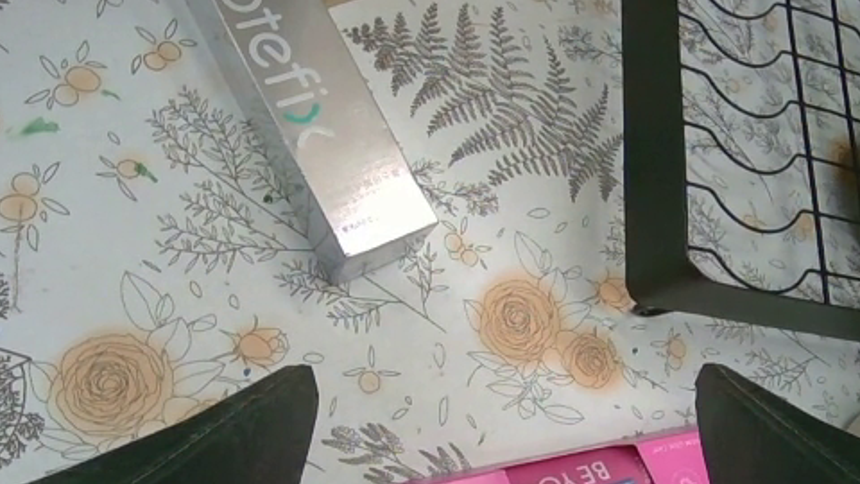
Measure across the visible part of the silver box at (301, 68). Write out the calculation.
Physical size ≈ 4.9 cm
Opposite edges: (240, 100), (344, 46)
Size in pixels = √((344 - 240)² + (100 - 46)²) = 117 px
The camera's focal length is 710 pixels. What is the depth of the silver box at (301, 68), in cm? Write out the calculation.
Depth = focal length × physical size / size in pixels = 710 × 4.9 / 117 = 29.7 cm
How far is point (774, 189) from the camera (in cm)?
41.6
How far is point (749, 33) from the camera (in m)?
0.431
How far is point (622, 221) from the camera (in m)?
0.373
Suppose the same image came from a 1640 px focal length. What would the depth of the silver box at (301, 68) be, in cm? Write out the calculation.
Depth = focal length × physical size / size in pixels = 1640 × 4.9 / 117 = 68.7 cm
